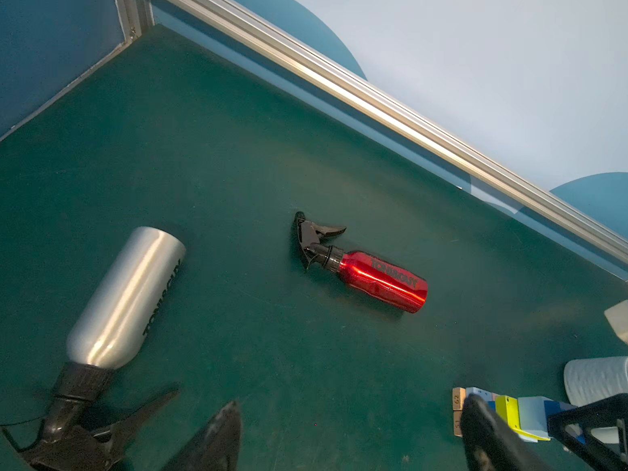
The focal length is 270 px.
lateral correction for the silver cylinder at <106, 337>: left
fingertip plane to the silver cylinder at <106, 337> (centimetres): 9.9
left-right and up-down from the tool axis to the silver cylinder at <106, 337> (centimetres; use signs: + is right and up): -18.2, -5.7
